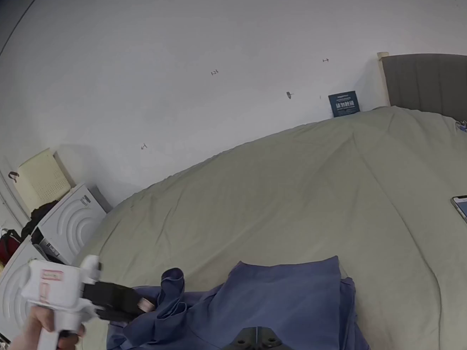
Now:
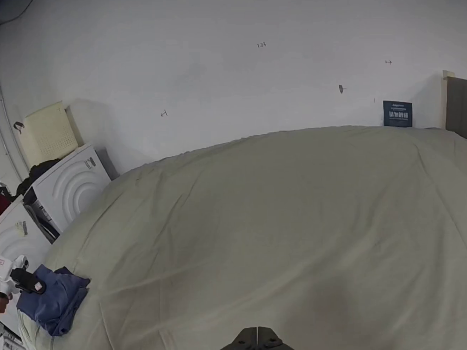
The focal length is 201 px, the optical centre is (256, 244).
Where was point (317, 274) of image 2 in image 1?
[263, 231]
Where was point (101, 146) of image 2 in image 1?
[92, 184]
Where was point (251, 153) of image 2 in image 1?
[220, 166]
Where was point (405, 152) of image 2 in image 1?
[341, 135]
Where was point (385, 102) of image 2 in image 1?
[331, 96]
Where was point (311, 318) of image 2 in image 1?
[259, 255]
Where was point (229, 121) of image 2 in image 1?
[200, 143]
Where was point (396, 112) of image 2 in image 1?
[342, 102]
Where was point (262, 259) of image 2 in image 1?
[228, 232]
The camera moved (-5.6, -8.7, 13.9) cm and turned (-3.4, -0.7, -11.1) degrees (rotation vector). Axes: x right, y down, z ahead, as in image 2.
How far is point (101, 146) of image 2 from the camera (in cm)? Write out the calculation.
Match in image 1: (92, 184)
Lens distortion: too large to triangulate
Estimated depth: about 112.4 cm
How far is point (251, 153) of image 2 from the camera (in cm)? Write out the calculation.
Match in image 1: (220, 166)
Lens distortion: too large to triangulate
Estimated depth: about 67.6 cm
